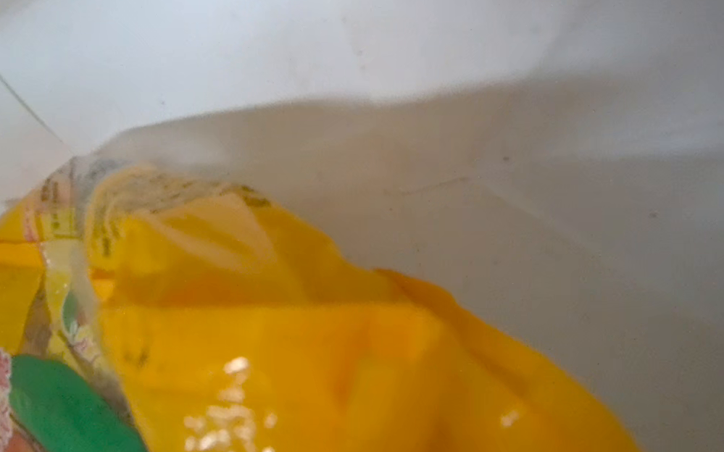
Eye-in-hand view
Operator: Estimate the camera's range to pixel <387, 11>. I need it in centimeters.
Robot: 8.4 cm.
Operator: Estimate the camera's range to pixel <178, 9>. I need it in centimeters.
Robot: 8.6 cm.
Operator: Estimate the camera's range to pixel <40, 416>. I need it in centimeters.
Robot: 9.6 cm.
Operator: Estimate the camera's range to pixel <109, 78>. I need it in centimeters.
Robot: 9.6 cm.
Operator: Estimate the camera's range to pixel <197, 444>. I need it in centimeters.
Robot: 6.3 cm.
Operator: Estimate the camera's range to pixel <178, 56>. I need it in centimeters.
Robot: 9.2 cm.
